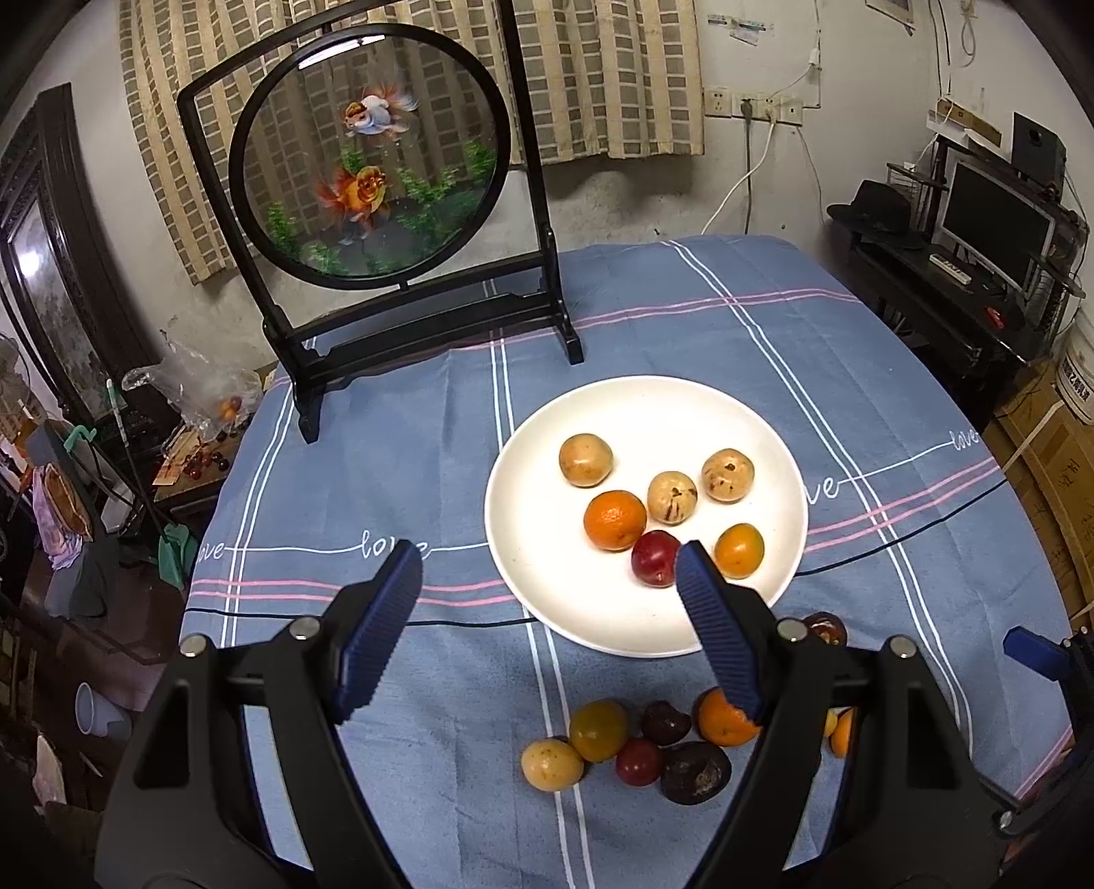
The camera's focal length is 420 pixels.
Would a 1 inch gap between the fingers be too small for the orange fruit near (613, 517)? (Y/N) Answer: Y.
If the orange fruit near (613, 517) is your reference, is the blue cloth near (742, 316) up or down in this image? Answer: Up.
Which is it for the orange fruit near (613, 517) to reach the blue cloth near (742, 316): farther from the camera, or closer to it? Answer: Farther.
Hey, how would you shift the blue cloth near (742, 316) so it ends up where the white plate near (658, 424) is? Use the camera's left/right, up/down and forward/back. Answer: Left: 5.5 inches, down: 5.4 inches, back: 3.5 inches.
